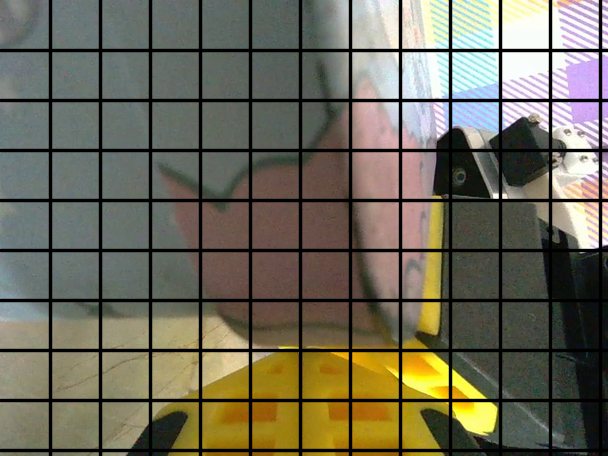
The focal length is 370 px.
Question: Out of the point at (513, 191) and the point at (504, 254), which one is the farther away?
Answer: The point at (513, 191)

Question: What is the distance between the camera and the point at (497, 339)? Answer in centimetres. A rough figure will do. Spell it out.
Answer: Eight centimetres

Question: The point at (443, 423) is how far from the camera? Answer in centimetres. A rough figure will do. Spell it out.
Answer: Six centimetres

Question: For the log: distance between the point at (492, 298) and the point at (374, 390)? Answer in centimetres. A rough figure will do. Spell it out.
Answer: Three centimetres

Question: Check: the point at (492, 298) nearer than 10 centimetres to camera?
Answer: Yep

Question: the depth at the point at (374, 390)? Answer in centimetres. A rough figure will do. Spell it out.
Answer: Seven centimetres

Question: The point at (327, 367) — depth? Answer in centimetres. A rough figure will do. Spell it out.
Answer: Eight centimetres

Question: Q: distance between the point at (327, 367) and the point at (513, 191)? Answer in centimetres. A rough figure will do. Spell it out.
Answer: Eleven centimetres

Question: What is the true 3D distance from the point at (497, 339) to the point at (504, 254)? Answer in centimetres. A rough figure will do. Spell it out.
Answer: Two centimetres

